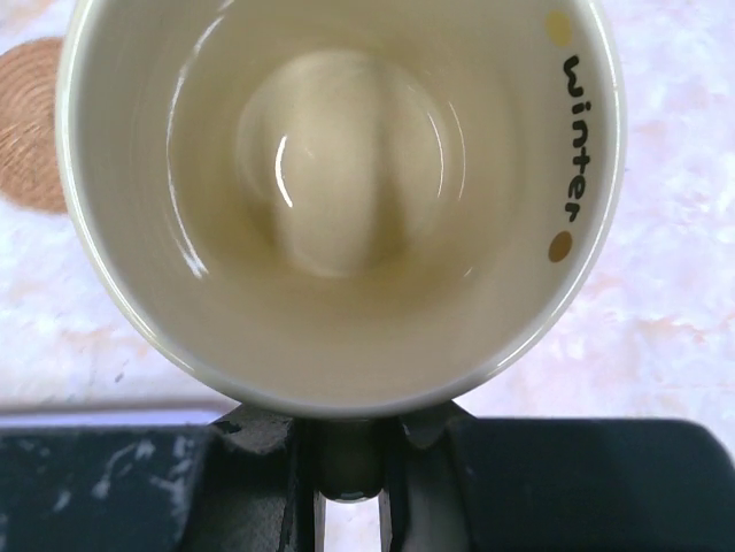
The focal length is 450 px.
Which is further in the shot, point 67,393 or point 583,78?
point 67,393

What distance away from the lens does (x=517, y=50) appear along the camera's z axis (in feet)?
0.291

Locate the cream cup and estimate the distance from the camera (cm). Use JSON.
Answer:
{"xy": [346, 196], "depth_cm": 14.4}

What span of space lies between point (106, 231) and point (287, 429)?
43 millimetres

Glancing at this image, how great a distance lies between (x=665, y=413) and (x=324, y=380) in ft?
0.967

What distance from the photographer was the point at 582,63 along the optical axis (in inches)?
2.94

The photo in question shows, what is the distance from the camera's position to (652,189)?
0.961ft

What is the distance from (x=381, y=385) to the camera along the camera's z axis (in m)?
0.082

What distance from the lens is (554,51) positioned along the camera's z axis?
0.261 feet

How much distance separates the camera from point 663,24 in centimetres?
29.8

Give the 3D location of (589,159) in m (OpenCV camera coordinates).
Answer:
(0.038, -0.021, 0.077)

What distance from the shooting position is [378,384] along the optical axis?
83 mm

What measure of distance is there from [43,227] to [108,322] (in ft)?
0.218

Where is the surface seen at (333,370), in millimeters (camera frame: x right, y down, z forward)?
(-7, 18, 87)

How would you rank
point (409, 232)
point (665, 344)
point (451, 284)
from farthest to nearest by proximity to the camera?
1. point (665, 344)
2. point (409, 232)
3. point (451, 284)

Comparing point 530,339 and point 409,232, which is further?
point 409,232

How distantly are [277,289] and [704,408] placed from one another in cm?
31.0

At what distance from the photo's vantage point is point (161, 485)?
0.031 metres
